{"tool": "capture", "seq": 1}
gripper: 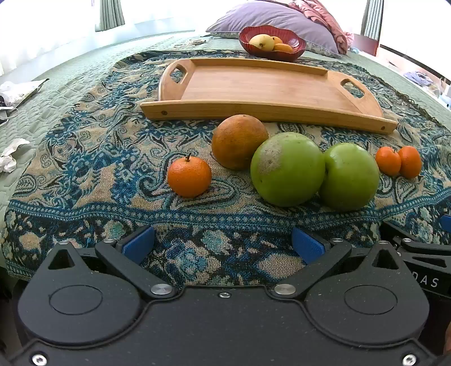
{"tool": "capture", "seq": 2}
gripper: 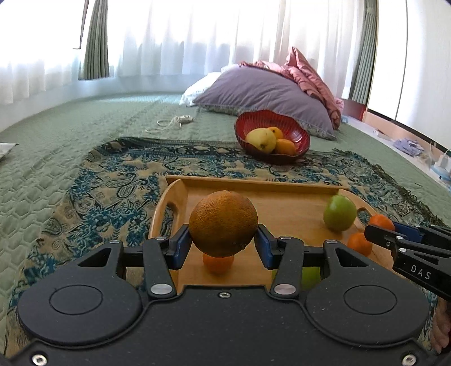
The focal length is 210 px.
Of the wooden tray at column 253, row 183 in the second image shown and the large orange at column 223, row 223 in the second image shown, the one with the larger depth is the wooden tray.
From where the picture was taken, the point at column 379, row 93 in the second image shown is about 123.7 cm away.
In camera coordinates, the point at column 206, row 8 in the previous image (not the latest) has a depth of 123.3 cm.
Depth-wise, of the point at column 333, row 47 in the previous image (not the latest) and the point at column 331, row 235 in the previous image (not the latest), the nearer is the point at column 331, row 235 in the previous image (not the latest).
